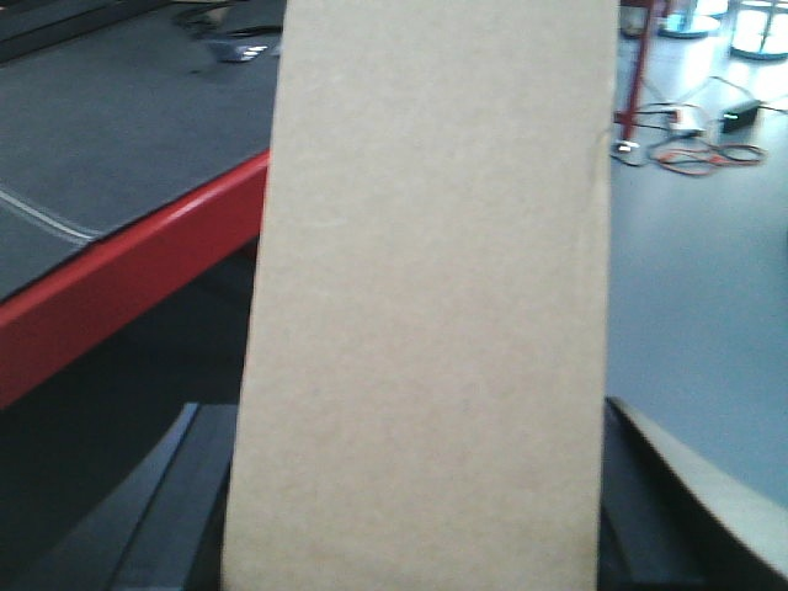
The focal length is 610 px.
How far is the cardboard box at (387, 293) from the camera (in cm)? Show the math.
Actual size ≈ 4.9 cm
Edge pixels: (256, 289), (606, 301)
Size in pixels = √((606 - 256)² + (301 - 289)²) = 350 px
Distance = focal length × actual size / size in pixels = 610 × 4.9 / 350 = 8.5 cm
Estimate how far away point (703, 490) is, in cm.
7.5
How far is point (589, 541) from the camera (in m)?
0.078
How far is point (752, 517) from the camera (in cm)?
6.9
